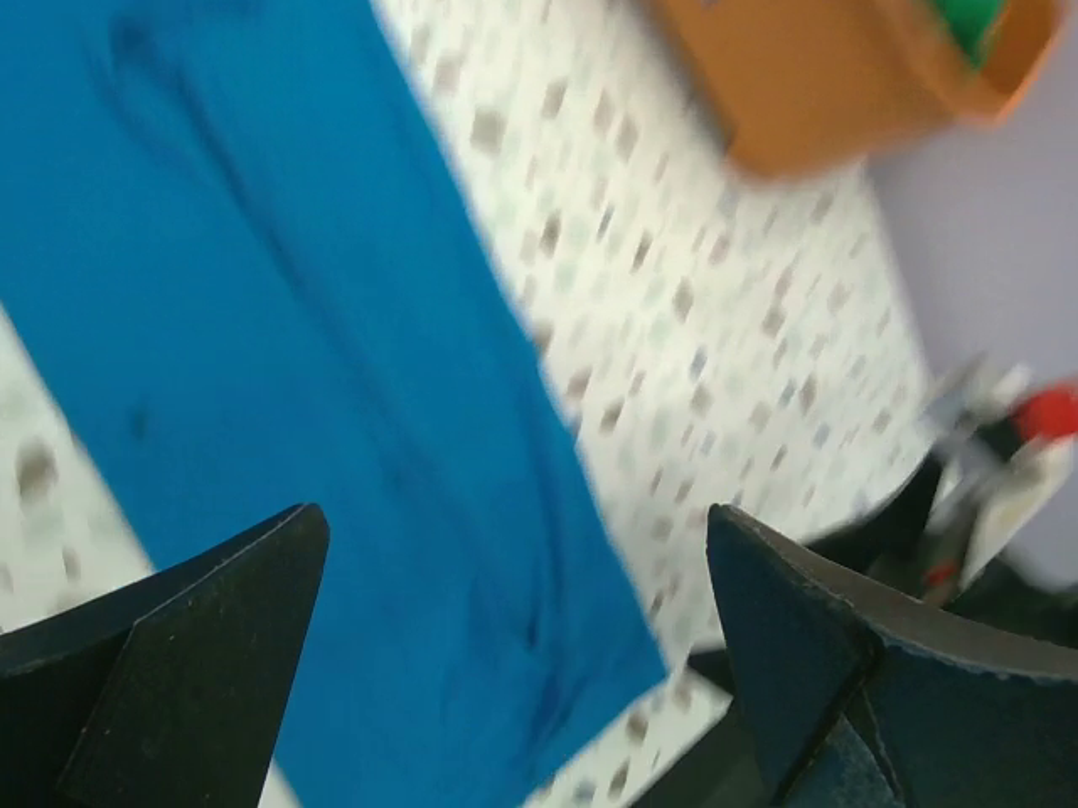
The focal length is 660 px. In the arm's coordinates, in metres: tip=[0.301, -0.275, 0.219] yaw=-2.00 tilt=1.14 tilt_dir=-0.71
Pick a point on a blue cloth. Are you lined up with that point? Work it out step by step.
Blue cloth: pixel (253, 298)
Going straight down, the gripper lands at: (303, 536)
Offset right in the picture ≈ -0.034 m
Offset up in the picture ≈ 0.114 m
Picture right, in the arm's axes = (cos(yaw), sin(yaw)) = (cos(-2.00), sin(-2.00)) = (-0.416, -0.909)
Picture up, in the arm's axes = (-sin(yaw), cos(yaw)) = (0.909, -0.416)
Move = offset right × picture right + offset up × picture up = -0.034 × (-0.416, -0.909) + 0.114 × (0.909, -0.416) = (0.118, -0.017) m
Goal = tip + move = (0.301, -0.275) + (0.118, -0.017) = (0.419, -0.292) m
Distance to move = √(0.118² + (-0.017)²) = 0.119 m
Lined up (within 0.02 m)? 0.119 ≥ 0.02, so no
